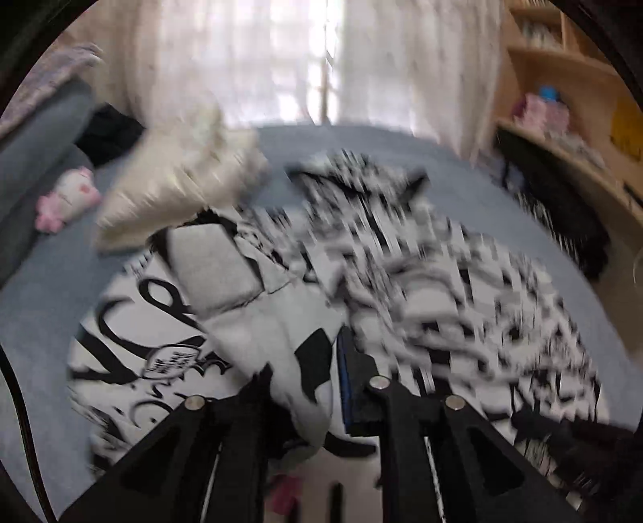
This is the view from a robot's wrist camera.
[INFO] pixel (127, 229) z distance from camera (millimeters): 287
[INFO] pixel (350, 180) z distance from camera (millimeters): 513
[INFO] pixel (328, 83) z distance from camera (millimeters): 1018
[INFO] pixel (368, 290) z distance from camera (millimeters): 312
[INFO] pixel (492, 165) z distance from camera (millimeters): 965
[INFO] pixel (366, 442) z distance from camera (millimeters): 172
